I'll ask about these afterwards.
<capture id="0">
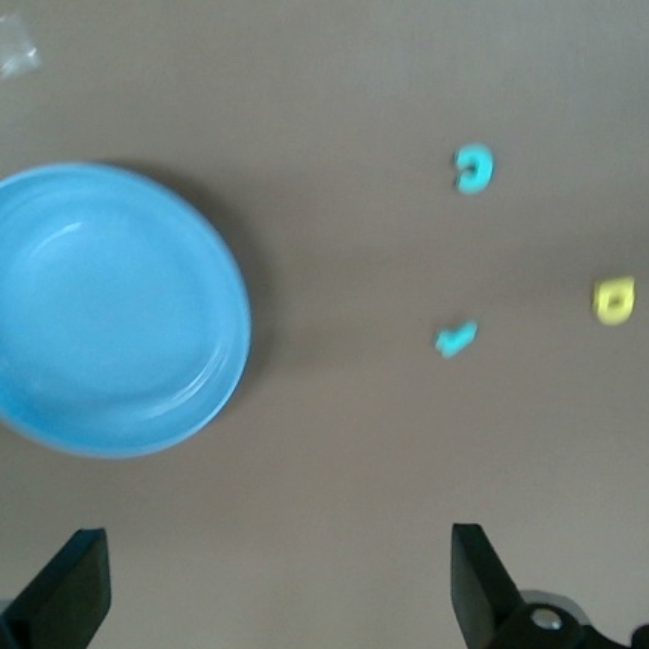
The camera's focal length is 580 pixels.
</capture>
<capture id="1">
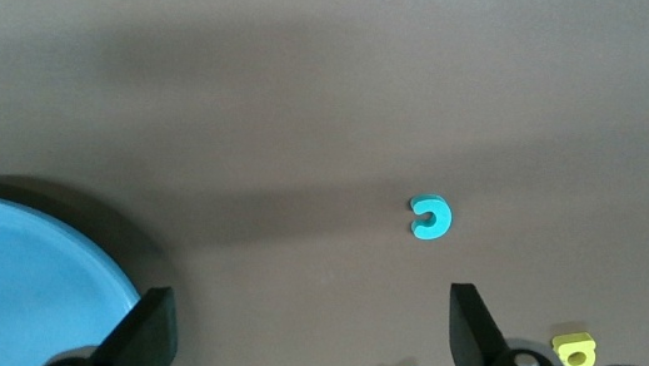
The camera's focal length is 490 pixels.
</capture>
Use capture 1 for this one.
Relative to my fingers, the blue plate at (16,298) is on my left.
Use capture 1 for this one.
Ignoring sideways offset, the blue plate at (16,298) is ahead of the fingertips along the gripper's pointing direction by 100 mm.
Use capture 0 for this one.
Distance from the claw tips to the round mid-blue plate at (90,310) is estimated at 276 mm.
